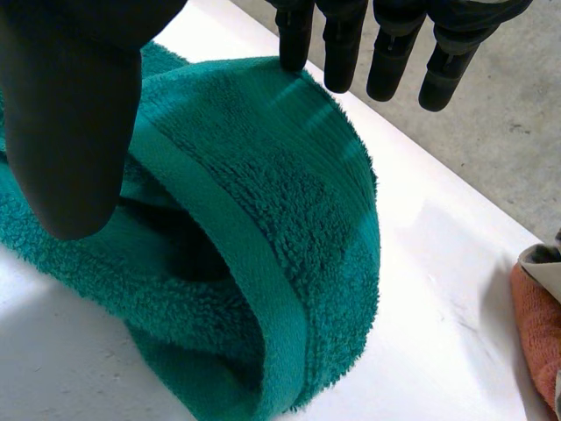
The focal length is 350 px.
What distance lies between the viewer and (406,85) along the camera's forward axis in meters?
0.56

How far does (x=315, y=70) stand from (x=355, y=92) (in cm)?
8.0

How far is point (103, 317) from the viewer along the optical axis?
12.7 centimetres

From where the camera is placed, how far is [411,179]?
420mm

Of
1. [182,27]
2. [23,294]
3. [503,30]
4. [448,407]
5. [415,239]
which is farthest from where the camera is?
[503,30]

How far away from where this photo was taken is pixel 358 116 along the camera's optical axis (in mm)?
507

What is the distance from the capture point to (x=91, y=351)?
0.12m

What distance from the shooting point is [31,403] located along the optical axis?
10.1cm

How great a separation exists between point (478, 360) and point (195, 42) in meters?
0.38

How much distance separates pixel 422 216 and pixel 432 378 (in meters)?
0.19

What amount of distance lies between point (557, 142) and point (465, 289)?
0.37 meters

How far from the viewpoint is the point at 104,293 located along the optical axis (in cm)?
12.7

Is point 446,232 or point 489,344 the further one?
point 446,232

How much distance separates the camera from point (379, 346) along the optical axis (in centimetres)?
18.8

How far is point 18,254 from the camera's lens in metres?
0.13

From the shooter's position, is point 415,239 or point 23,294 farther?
point 415,239

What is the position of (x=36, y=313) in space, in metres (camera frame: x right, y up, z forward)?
(-0.083, -0.036, 0.117)

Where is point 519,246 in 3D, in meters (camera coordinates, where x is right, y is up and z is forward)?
(0.328, -0.052, 0.464)

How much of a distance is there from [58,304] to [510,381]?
268 mm

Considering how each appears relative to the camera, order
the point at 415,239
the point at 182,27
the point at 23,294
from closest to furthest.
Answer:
the point at 23,294, the point at 415,239, the point at 182,27

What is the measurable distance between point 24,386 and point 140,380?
3.3 centimetres

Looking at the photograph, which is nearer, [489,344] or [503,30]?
[489,344]

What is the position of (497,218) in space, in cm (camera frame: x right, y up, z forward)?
(32.4, -1.6, 50.5)
